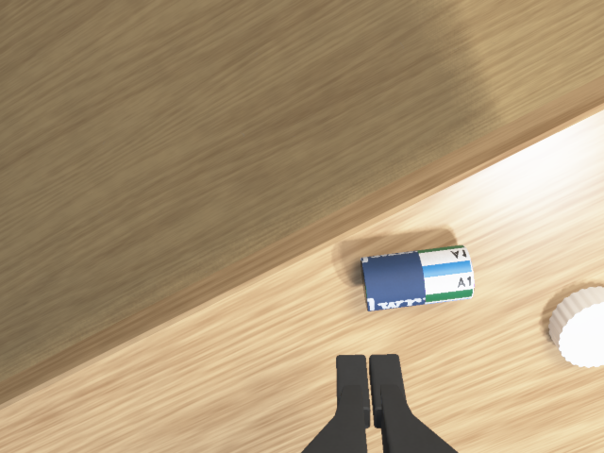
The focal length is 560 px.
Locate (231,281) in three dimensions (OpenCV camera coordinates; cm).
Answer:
(-3.6, 2.9, 29.2)

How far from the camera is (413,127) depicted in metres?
1.207

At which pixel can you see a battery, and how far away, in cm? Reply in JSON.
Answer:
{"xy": [417, 277], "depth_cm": 25.3}

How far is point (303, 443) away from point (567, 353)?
16.0 cm

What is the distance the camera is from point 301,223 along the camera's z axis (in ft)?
4.317

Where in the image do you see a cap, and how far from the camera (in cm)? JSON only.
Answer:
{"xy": [595, 327], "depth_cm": 28.1}

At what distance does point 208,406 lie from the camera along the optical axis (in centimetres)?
32.0

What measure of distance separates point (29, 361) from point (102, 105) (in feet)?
2.446

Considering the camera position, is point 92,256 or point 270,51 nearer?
point 270,51

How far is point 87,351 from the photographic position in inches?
12.43

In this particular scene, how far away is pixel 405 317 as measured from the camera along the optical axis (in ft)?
0.961

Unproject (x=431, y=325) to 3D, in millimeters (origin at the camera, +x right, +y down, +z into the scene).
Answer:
(69, 53, 296)

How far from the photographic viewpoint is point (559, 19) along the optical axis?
1102mm

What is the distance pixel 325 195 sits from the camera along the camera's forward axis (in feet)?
4.208

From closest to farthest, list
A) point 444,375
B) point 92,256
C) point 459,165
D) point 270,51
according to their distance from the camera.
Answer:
point 459,165 → point 444,375 → point 270,51 → point 92,256

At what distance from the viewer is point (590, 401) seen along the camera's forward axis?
1.066 feet

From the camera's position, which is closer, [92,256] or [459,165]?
[459,165]

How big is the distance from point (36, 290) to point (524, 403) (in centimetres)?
132.2

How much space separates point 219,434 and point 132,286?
1.123m
